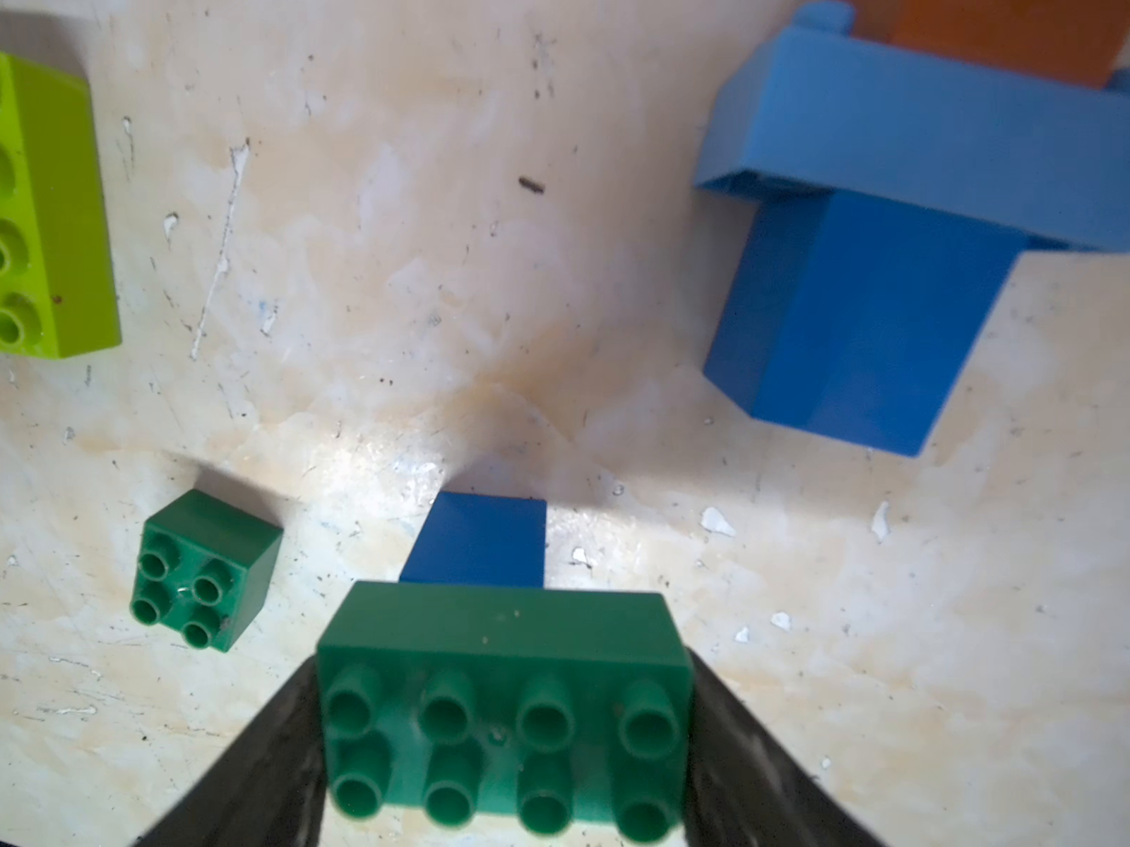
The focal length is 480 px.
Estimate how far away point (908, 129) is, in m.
0.074
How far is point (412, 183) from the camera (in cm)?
11.6
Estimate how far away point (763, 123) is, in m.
0.077
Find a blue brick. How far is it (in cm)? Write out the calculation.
Position in the image: (482, 536)
Edges: (419, 536), (545, 543)
Size in pixels = √((545 - 419)² + (543 - 536)²) = 126 px
Actual size ≈ 3.1 cm
Depth = focal length · actual size / size in pixels = 480 · 3.1 / 126 = 11.8 cm
